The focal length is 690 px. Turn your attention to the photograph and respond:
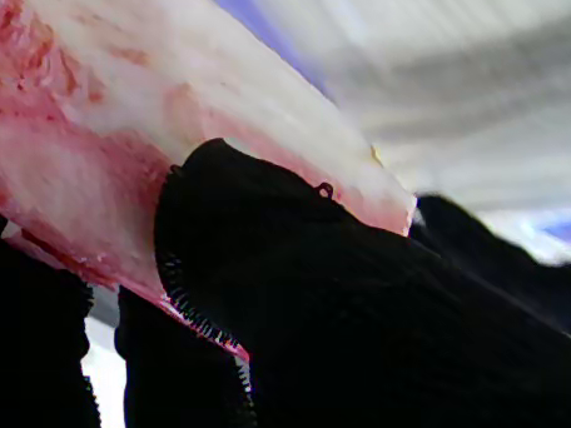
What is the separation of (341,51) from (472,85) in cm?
7.1

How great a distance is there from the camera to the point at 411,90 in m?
0.397

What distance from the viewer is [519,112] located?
0.412 m

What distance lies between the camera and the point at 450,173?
476mm

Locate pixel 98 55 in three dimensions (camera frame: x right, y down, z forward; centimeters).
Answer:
(-2.9, -2.5, 10.7)

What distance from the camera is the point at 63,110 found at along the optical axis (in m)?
0.103

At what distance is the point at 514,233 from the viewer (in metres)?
0.545

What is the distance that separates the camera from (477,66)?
0.376m

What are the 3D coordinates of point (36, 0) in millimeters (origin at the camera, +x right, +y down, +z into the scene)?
(-37, -32, 99)

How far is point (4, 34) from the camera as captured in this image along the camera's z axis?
0.314 feet

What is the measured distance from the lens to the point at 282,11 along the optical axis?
0.341 m

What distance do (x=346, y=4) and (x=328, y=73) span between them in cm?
5.3

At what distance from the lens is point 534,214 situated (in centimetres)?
51.7

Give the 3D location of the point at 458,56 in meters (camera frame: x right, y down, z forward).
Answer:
(0.076, -0.074, 0.369)
